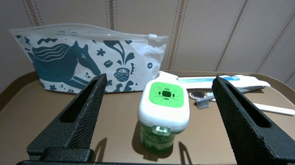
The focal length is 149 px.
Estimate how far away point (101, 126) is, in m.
0.218
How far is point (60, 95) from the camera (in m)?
0.257
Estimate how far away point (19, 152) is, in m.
0.182
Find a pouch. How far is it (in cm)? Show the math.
Position in the image: (90, 59)
Opposite edges: (24, 52), (160, 68)
Size in the image = √((160 - 24)² + (68 - 52)²) = 137 px
Real size ≈ 22.8 cm
Depth = focal length × real size / size in the image = 149 × 22.8 / 137 = 24.8 cm
